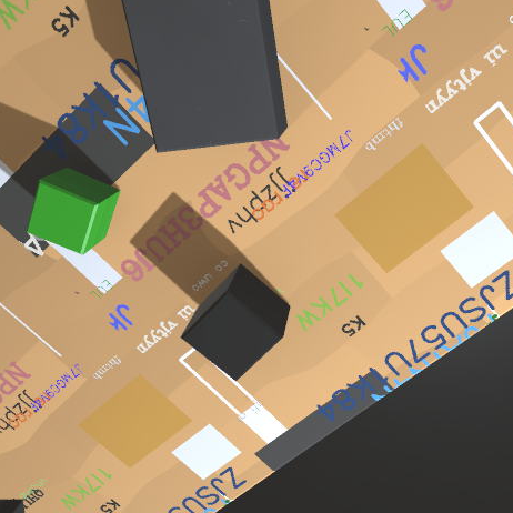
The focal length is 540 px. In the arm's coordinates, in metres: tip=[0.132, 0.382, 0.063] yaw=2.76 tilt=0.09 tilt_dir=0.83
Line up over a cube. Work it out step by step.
Cube: at (238, 323)
Going straight down, the gripper lands at: (333, 209)
Error right in the image ~ -0.037 m
Error up in the image ~ -0.039 m
Image right, in the arm's axes = (cos(yaw), sin(yaw)) = (cos(2.76), sin(2.76)) = (-0.928, 0.372)
Image up, in the arm's axes = (-sin(yaw), cos(yaw)) = (-0.372, -0.928)
Move = error right * image right + error up * image up = -0.037 * (-0.928, 0.372) + (-0.039) * (-0.372, -0.928) = (0.049, 0.022) m
Goal = tip + move = (0.132, 0.382) + (0.049, 0.022) = (0.181, 0.404) m
Distance to move = sqrt(0.049**2 + 0.022**2) = 0.054 m
Lined up before the move (within 0.02 m)? 0.054 >= 0.02, so no
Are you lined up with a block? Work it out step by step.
Block: at (205, 61)
Going straight down, the gripper lands at: (333, 209)
Error right in the image ~ -0.042 m
Error up in the image ~ 0.059 m
Image right, in the arm's axes = (cos(yaw), sin(yaw)) = (cos(2.76), sin(2.76)) = (-0.928, 0.372)
Image up, in the arm's axes = (-sin(yaw), cos(yaw)) = (-0.372, -0.928)
Move = error right * image right + error up * image up = -0.042 * (-0.928, 0.372) + 0.059 * (-0.372, -0.928) = (0.017, -0.070) m
Goal = tip + move = (0.132, 0.382) + (0.017, -0.070) = (0.149, 0.312) m
Distance to move = sqrt(0.017**2 + (-0.070)**2) = 0.072 m
Lined up (within 0.02 m)? 0.072 >= 0.02, so no
